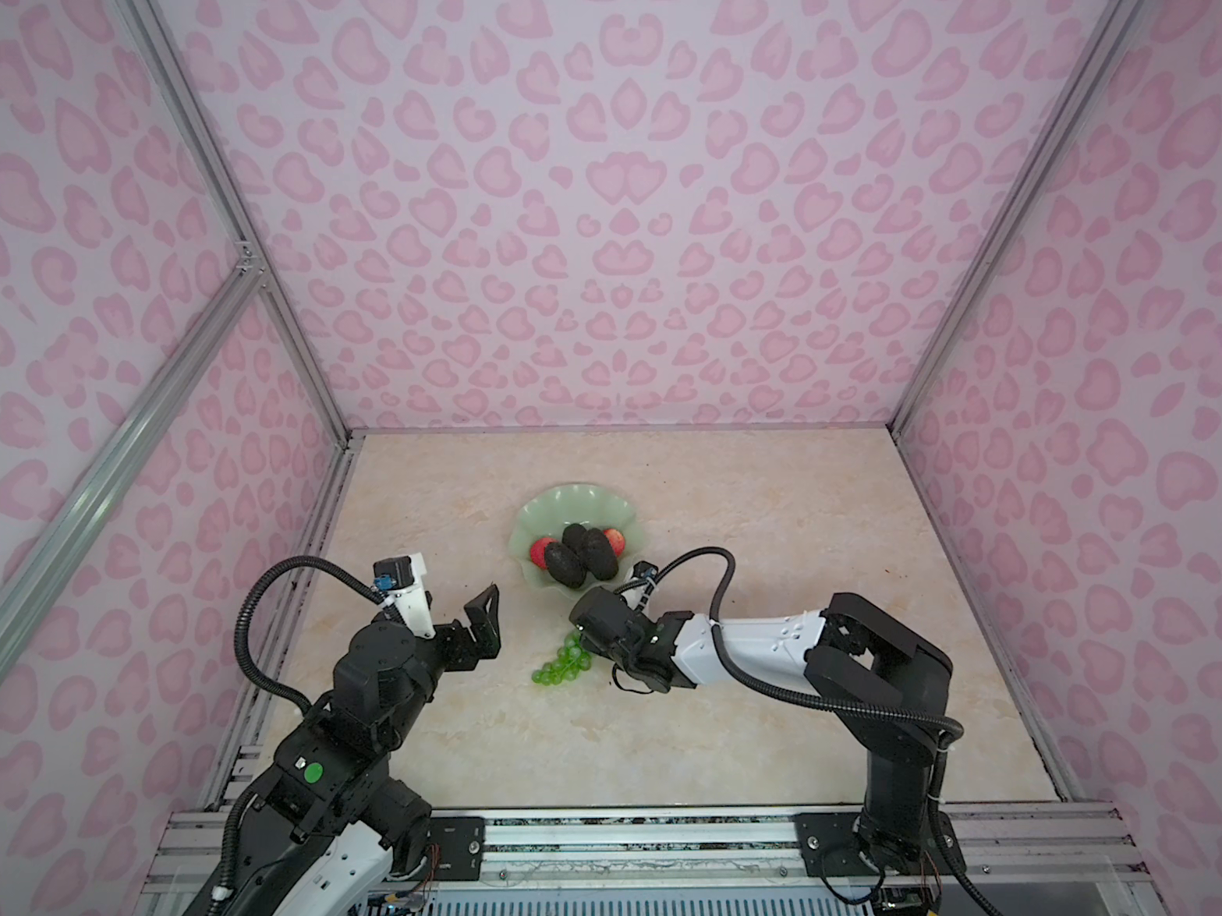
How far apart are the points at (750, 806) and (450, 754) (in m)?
0.422
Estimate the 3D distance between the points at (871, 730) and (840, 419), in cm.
89.7
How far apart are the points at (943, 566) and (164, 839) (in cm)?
125.4
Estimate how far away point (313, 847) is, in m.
0.477
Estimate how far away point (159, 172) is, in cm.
76.7
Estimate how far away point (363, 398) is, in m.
1.211
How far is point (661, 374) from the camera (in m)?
1.167
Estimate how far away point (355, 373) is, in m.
1.156
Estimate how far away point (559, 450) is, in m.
1.205
